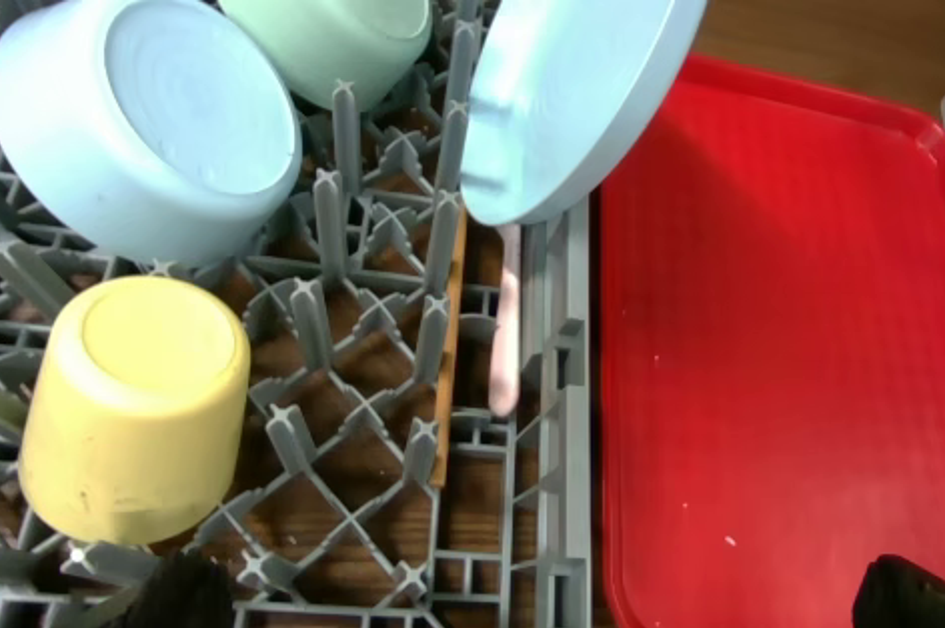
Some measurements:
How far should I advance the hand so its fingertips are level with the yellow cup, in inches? That'd be 3.9 in.
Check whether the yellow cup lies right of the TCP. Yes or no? no
